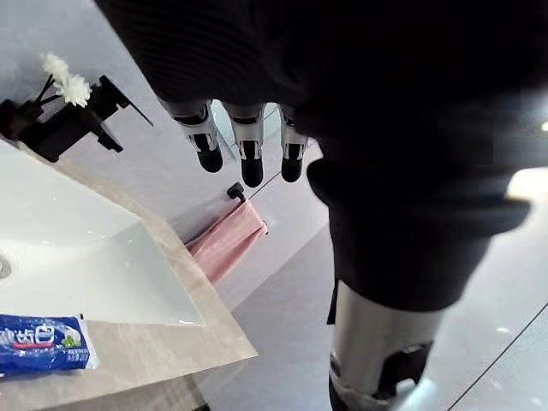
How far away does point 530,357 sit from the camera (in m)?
0.898

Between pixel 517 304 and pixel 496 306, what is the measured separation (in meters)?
0.075

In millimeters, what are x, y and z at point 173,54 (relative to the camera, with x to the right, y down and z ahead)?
(-21, -32, 52)

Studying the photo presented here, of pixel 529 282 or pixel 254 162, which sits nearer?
pixel 254 162

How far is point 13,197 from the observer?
14.79 inches

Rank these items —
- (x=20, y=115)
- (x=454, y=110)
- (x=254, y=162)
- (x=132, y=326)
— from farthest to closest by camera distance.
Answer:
(x=20, y=115)
(x=132, y=326)
(x=254, y=162)
(x=454, y=110)

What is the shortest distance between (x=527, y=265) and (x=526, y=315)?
0.188 m

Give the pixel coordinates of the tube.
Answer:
(42, 344)

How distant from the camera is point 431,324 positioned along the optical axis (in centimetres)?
9.0

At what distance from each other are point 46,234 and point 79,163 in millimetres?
163

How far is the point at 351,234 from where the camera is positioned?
81 mm

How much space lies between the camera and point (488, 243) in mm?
64

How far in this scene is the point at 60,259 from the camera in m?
0.456

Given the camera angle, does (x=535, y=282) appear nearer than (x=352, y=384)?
No

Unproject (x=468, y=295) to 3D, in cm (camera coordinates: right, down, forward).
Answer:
(72.6, 31.3, 100.4)

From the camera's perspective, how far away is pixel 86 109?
408 mm

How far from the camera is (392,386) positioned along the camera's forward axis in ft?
0.353
